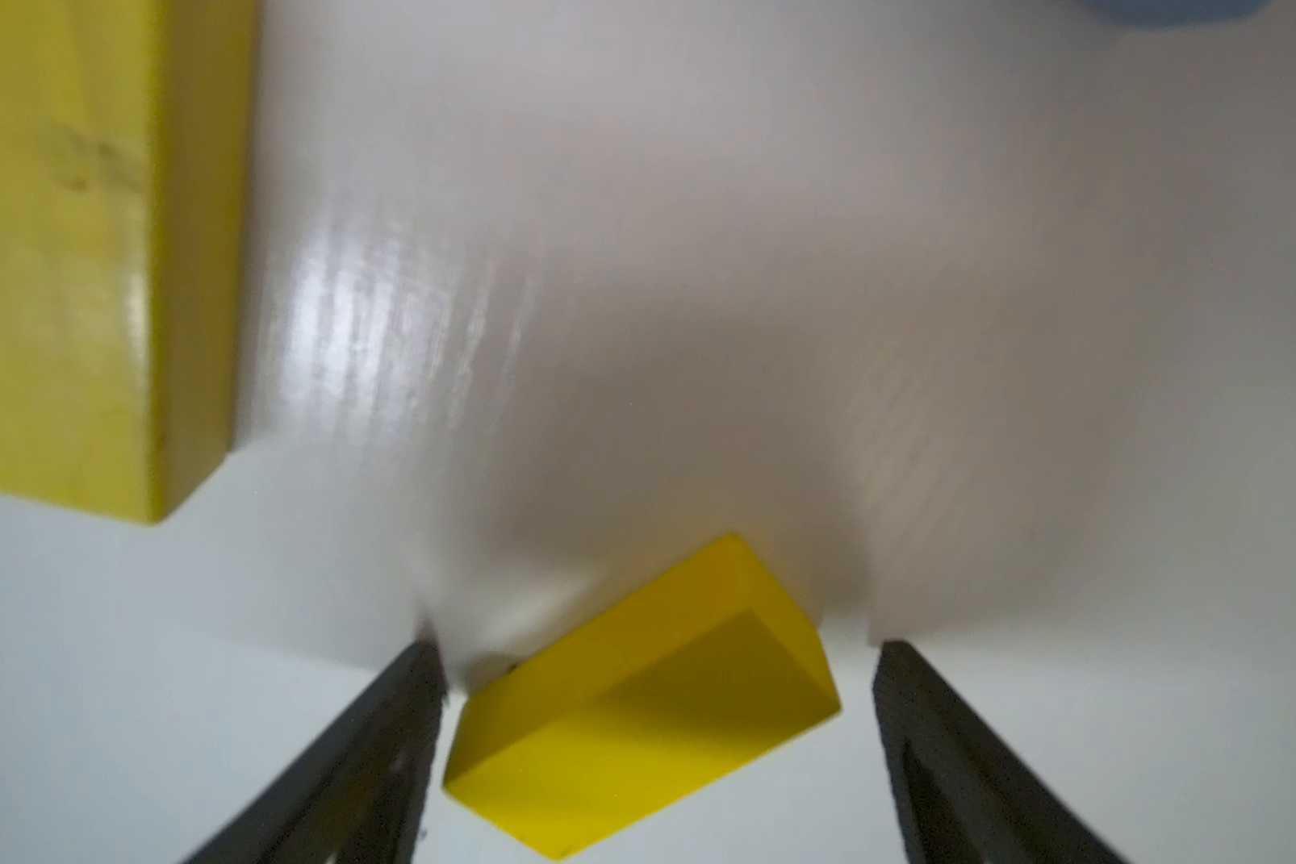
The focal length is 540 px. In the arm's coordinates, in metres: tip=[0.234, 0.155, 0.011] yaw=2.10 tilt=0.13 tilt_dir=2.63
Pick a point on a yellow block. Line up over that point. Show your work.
Yellow block: at (690, 677)
Going straight down, the gripper lands at: (648, 685)
Gap right in the picture ~ 0.005 m
Gap up in the picture ~ 0.013 m
Picture right, in the arm's axes = (cos(yaw), sin(yaw)) = (cos(2.10), sin(2.10)) = (-0.505, 0.863)
Picture up, in the arm's axes = (-sin(yaw), cos(yaw)) = (-0.863, -0.505)
Move = gap right * picture right + gap up * picture up = 0.005 * (-0.505, 0.863) + 0.013 * (-0.863, -0.505) = (-0.014, -0.002) m
Goal = tip + move = (0.234, 0.155) + (-0.014, -0.002) = (0.220, 0.153) m
Length of the move = sqrt((-0.014)**2 + (-0.002)**2) = 0.014 m
Lined up to begin with (within 0.02 m)? 0.014 < 0.02, so yes
